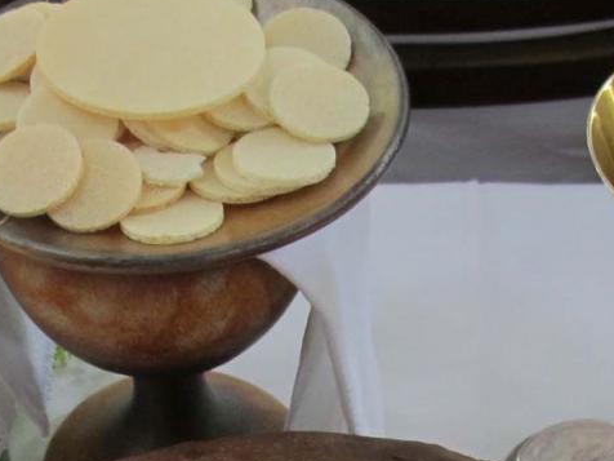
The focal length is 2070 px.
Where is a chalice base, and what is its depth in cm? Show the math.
Pixel: (156, 421)
Edges: (47, 446), (277, 399)
Apparent size = sqrt((277 - 47)^2 + (446 - 399)^2) = 235 px
True size: about 8.5 cm
Distance = focal length * true size / apparent size = 2070 * 8.5 / 235 = 74.9 cm
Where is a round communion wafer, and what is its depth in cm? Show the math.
Pixel: (150, 49)
Edges: (35, 52), (265, 47)
Apparent size = sqrt((265 - 35)^2 + (52 - 47)^2) = 230 px
True size: about 7.1 cm
Distance = focal length * true size / apparent size = 2070 * 7.1 / 230 = 63.9 cm
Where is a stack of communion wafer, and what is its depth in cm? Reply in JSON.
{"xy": [156, 103], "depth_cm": 62.1}
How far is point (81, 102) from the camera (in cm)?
62.5
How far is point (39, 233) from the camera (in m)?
0.603
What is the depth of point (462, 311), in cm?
79.0
